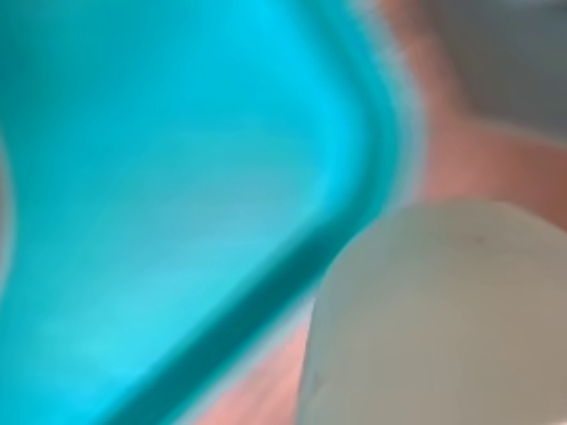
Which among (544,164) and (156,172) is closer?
(156,172)

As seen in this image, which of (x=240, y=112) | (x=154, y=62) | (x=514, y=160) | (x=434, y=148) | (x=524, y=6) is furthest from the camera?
(x=514, y=160)

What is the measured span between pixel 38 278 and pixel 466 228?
150mm

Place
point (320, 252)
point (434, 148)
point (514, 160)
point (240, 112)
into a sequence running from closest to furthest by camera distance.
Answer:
point (240, 112) → point (320, 252) → point (434, 148) → point (514, 160)

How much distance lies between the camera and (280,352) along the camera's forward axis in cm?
28.3

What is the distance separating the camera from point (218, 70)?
0.717 feet

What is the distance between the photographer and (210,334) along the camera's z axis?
24.4 cm

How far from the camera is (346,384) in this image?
0.08 m

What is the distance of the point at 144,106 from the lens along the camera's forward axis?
0.21m

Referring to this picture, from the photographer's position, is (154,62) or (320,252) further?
(320,252)

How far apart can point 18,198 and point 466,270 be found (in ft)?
0.49

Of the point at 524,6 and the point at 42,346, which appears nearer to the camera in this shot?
the point at 524,6

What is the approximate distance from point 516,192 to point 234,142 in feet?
0.54

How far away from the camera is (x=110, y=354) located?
9.21 inches

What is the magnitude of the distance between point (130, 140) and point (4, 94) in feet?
0.13

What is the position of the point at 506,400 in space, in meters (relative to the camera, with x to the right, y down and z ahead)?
(0.022, 0.018, 0.061)

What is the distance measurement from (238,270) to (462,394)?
0.19m

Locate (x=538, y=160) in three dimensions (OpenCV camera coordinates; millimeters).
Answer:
(129, -26, 328)

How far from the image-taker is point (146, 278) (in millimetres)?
231

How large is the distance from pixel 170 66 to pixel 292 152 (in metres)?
0.06

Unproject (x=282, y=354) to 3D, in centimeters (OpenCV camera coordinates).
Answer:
(0.0, 6.3, 28.4)

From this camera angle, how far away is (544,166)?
1.089 feet

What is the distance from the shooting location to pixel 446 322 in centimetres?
8.1
